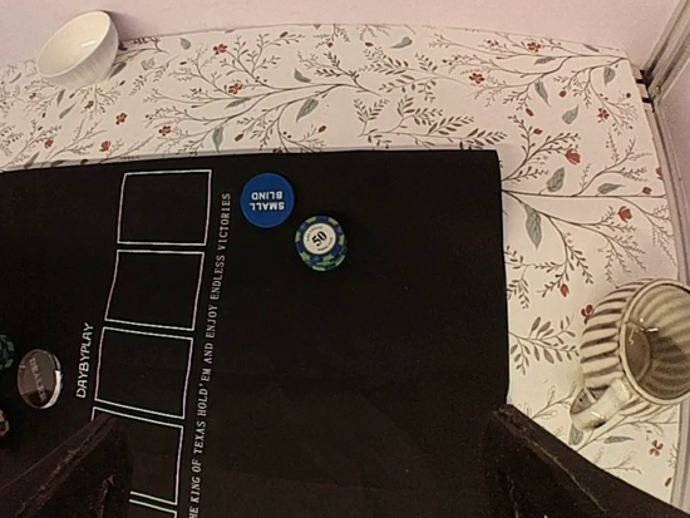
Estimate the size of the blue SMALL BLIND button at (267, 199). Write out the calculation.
Physical size ≈ 4.9 cm
Opposite edges: (267, 173), (267, 228)
Apparent size = 228 - 173 = 55 px
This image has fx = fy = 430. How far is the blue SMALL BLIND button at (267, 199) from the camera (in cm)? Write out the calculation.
Depth = focal length * physical size / apparent size = 430 * 4.9 / 55 = 38.3 cm
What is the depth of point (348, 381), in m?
0.309
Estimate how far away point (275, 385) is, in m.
0.318
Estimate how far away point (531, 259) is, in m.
0.318
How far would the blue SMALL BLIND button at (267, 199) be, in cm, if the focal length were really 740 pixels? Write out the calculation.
Depth = focal length * physical size / apparent size = 740 * 4.9 / 55 = 65.9 cm
